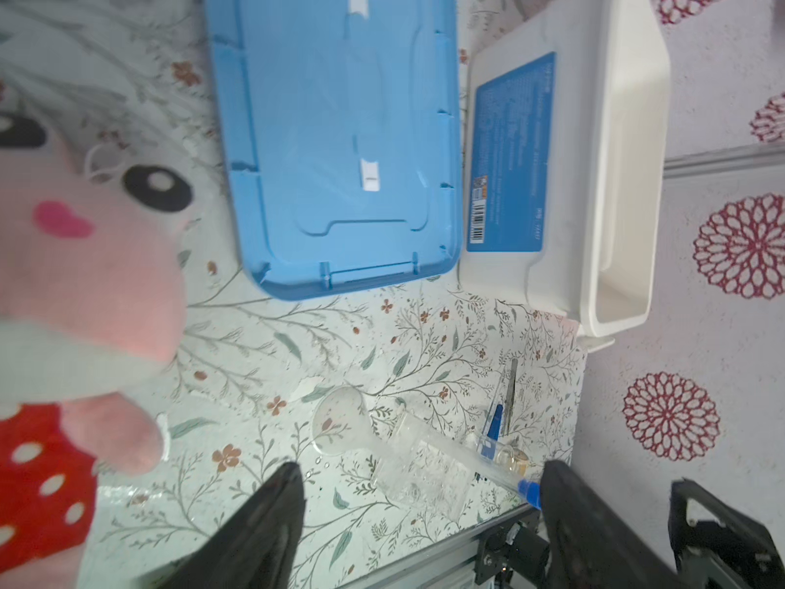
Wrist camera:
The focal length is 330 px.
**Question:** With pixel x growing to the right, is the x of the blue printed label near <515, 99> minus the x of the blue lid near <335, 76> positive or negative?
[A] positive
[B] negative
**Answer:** A

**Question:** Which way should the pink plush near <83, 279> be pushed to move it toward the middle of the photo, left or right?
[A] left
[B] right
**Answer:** B

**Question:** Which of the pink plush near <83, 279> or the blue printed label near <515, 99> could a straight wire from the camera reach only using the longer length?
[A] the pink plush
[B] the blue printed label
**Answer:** B

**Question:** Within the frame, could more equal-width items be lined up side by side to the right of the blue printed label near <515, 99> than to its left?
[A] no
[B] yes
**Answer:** A

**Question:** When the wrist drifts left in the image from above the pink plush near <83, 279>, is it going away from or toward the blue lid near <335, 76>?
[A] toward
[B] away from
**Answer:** B

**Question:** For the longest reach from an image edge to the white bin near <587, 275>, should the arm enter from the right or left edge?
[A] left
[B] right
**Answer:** A

